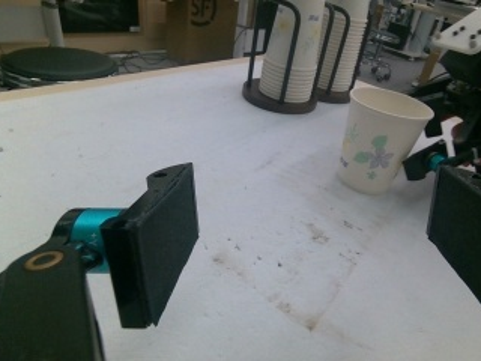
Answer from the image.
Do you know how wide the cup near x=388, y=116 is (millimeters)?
around 57 millimeters
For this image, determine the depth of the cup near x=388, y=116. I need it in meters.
around 0.254 meters
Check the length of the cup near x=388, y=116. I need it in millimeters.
around 96 millimeters
